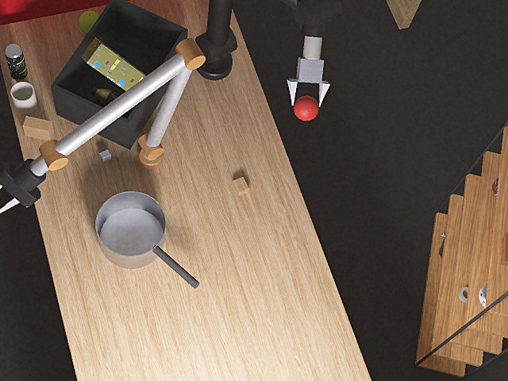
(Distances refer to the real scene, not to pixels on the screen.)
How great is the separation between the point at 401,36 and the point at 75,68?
5.421ft

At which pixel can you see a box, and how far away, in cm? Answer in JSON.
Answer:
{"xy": [112, 65], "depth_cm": 245.0}

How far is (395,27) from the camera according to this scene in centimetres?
369.8

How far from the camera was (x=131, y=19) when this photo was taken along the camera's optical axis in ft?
8.84

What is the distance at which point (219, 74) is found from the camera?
272.4 cm

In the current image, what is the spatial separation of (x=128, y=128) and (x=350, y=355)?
3.035 ft

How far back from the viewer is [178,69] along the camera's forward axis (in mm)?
2172

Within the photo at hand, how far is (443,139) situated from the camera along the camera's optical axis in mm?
3488

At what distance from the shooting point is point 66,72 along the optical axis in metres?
2.52

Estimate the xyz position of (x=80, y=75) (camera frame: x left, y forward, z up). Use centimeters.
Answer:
(54.6, 265.0, 36.1)

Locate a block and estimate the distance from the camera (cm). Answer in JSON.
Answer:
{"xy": [240, 186], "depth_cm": 257.7}

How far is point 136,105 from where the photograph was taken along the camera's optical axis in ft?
8.16

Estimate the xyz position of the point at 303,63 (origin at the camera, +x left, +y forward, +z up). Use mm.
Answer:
(-135, 2287, 346)

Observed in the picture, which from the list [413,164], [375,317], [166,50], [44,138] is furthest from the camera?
[413,164]

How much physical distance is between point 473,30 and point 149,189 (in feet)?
6.18

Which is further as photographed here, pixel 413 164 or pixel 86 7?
pixel 413 164

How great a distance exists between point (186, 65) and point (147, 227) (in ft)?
1.88

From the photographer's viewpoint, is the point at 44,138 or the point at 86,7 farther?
the point at 86,7

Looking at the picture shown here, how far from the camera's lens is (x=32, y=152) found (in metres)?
2.57
